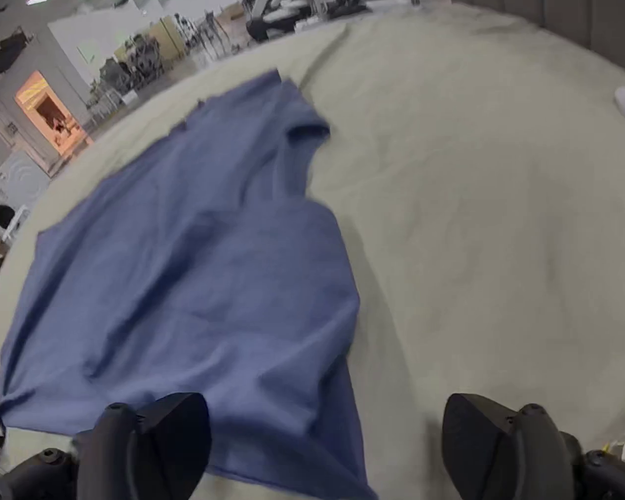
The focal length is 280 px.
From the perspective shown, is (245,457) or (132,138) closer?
(245,457)

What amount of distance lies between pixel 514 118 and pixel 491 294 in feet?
0.680

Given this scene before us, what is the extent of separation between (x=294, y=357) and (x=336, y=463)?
53 mm

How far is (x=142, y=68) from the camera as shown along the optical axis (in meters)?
4.665

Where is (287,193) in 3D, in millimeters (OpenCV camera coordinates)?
(-20, -46, 224)

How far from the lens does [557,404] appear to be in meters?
0.086

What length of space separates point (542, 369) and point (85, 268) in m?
0.440

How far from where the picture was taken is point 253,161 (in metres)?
0.267

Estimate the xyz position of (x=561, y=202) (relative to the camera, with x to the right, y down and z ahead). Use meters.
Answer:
(0.178, -0.040, 0.149)

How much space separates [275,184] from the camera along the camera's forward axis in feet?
0.763

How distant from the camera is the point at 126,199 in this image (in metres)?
0.340

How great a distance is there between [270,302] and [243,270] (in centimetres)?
3.3

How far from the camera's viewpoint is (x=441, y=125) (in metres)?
0.234

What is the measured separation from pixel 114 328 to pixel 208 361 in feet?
0.405

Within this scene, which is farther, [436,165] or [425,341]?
[436,165]

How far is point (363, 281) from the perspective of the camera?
0.162m

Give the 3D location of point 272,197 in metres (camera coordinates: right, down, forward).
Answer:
(-0.032, -0.042, 0.224)

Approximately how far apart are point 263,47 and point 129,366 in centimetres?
92.6

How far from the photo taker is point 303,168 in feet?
0.810

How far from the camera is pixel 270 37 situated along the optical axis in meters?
3.018

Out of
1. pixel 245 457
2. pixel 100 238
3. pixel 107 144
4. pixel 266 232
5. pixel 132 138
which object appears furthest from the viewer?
pixel 107 144

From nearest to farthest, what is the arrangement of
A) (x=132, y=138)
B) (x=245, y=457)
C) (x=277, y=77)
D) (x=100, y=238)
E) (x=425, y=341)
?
1. (x=245, y=457)
2. (x=425, y=341)
3. (x=100, y=238)
4. (x=277, y=77)
5. (x=132, y=138)

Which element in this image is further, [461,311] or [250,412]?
[461,311]
